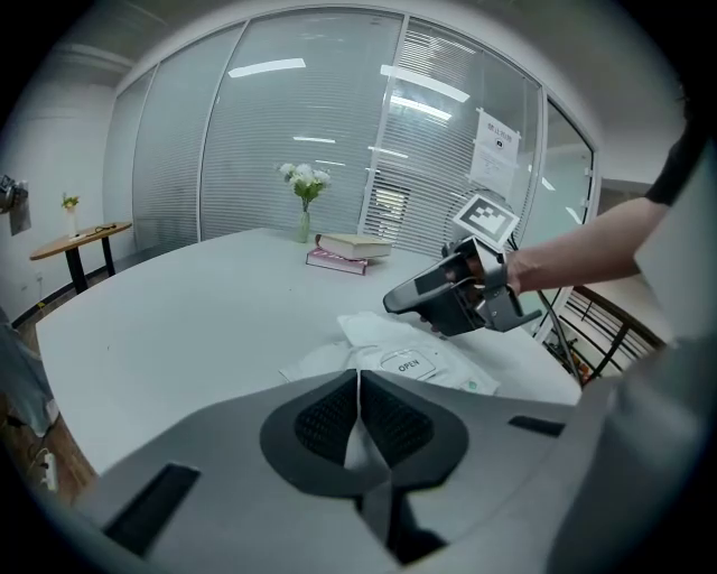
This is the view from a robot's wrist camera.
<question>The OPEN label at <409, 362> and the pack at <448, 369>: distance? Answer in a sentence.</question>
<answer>The distance separating the OPEN label at <409, 362> and the pack at <448, 369> is roughly 3.9 centimeters.</answer>
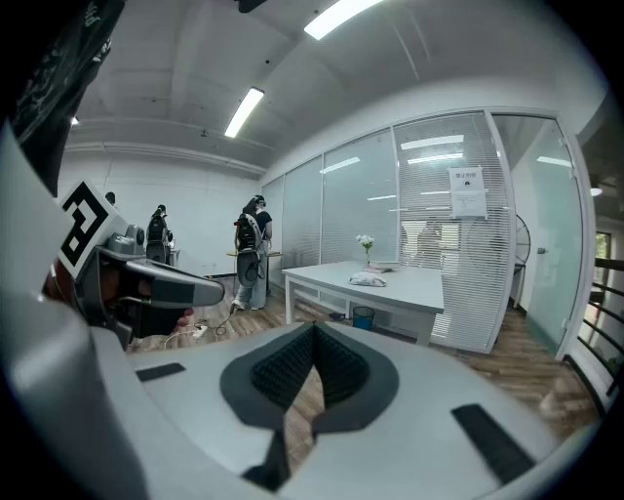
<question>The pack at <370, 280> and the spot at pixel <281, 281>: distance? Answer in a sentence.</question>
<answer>The distance separating the pack at <370, 280> and the spot at pixel <281, 281> is roughly 256.4 centimeters.</answer>
